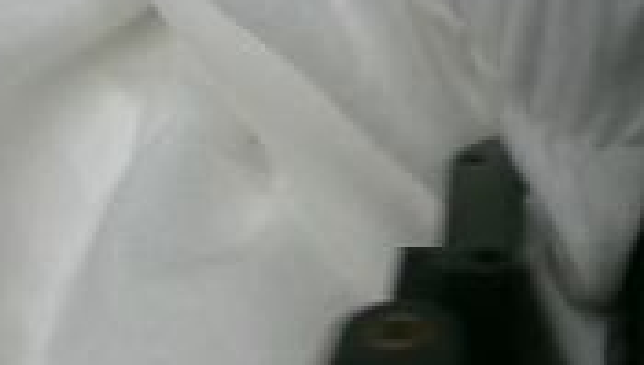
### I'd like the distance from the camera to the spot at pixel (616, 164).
It's roughly 0.087 m from the lens.

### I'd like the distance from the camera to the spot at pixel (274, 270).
It's roughly 0.131 m from the lens.

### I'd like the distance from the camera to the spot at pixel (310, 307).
It's roughly 0.125 m from the lens.

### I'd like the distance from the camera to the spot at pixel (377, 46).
It's roughly 0.122 m from the lens.

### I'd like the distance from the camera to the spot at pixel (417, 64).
It's roughly 0.117 m from the lens.

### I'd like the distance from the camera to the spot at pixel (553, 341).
It's roughly 0.081 m from the lens.

